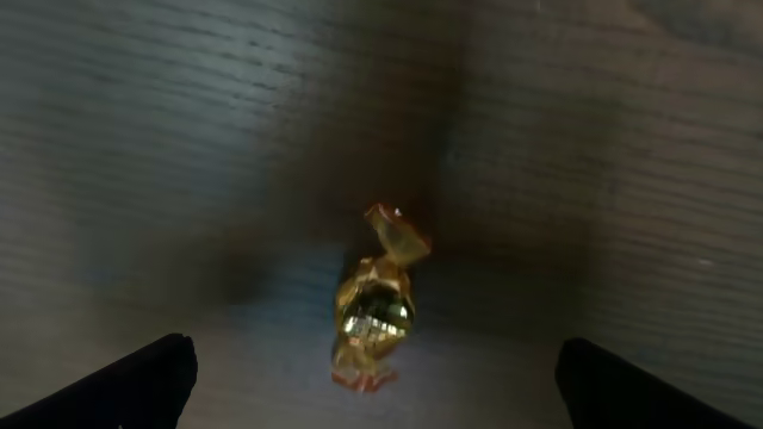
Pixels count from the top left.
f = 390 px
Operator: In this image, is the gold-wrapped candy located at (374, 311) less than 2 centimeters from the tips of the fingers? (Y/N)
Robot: Y
